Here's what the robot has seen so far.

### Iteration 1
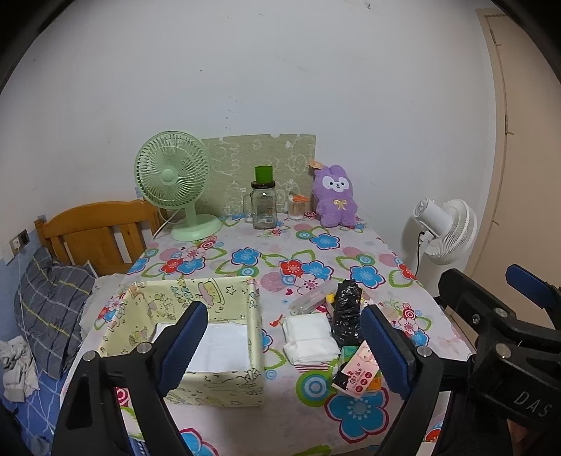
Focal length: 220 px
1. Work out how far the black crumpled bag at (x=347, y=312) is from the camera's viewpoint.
30.4 centimetres
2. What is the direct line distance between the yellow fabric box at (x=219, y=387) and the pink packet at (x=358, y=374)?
16.2 centimetres
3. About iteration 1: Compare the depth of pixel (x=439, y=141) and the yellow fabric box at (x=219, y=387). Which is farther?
pixel (x=439, y=141)

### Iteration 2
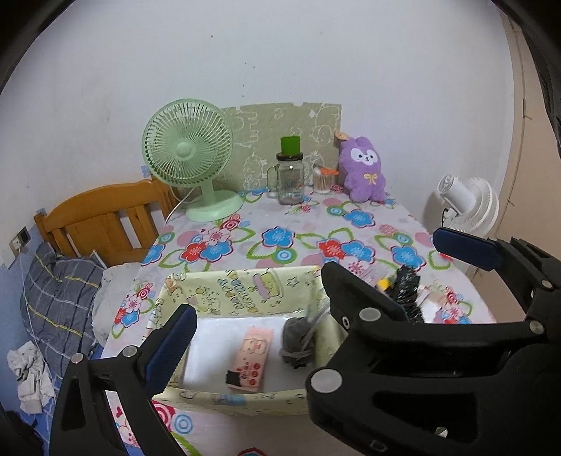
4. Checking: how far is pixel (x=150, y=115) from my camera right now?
50.6 centimetres
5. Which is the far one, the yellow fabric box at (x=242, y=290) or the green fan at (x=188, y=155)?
the green fan
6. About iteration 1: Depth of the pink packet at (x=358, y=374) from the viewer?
21.8 centimetres
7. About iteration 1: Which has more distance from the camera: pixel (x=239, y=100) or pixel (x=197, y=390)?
pixel (x=239, y=100)
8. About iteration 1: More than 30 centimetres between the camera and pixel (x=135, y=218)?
yes
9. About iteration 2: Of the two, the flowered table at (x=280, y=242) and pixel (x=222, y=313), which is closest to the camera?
pixel (x=222, y=313)
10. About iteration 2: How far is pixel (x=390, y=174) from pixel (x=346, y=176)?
24.2 centimetres
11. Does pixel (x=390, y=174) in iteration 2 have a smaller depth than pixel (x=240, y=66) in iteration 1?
no
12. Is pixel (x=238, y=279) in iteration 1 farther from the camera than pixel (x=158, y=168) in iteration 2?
no
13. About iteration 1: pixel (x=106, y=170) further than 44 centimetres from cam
yes
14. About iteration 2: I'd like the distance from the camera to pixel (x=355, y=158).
58.6 centimetres
